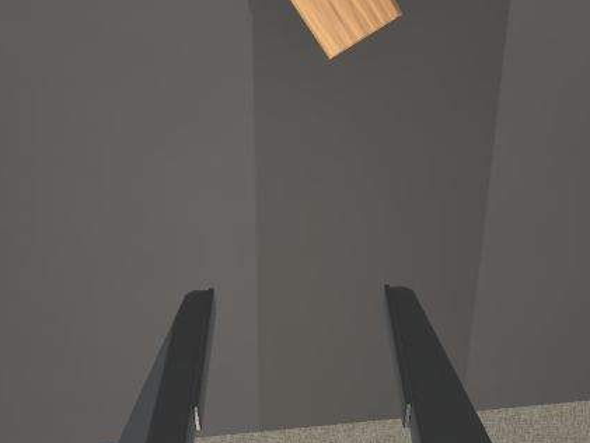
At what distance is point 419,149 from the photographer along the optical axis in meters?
0.35

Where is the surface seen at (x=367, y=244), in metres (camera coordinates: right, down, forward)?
(0.041, 0.013, 0.386)

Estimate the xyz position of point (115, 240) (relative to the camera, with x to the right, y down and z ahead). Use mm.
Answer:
(-102, 11, 380)

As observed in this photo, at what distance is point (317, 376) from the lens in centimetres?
44.7

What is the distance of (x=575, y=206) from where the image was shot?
0.37m

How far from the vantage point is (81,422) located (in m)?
0.47

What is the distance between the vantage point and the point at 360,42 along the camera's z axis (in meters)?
0.32

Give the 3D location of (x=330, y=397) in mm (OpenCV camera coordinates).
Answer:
(23, 119, 460)

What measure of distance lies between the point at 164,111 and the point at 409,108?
123mm

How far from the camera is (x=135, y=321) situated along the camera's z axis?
416 millimetres

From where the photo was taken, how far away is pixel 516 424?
1.74 meters

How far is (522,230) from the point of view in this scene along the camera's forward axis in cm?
38.2

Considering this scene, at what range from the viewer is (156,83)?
0.33 metres
